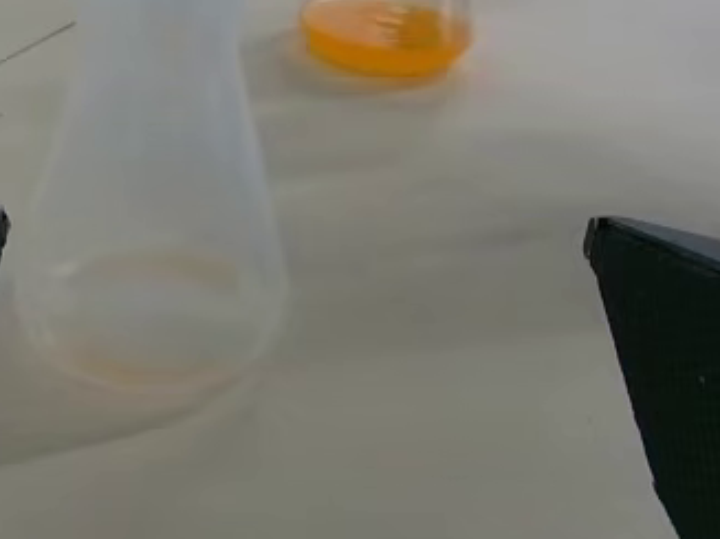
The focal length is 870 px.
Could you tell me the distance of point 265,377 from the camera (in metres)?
0.256

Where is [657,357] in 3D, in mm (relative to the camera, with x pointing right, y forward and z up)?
(30, 94, -9)

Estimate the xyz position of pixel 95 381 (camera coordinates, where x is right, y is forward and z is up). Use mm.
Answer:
(-76, 245, -32)

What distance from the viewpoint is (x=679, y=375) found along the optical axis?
3.53 inches

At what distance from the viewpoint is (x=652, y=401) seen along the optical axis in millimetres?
95

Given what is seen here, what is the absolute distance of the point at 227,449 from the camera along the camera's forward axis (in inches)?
9.20

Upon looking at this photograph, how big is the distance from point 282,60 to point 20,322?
248mm

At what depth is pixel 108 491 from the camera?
8.51 inches

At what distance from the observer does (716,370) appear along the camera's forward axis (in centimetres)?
8.3

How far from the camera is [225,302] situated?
26.5cm

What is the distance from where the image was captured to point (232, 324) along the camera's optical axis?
26.3 centimetres

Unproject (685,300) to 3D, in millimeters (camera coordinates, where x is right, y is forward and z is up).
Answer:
(31, 88, -3)

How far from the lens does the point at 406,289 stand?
0.299 meters
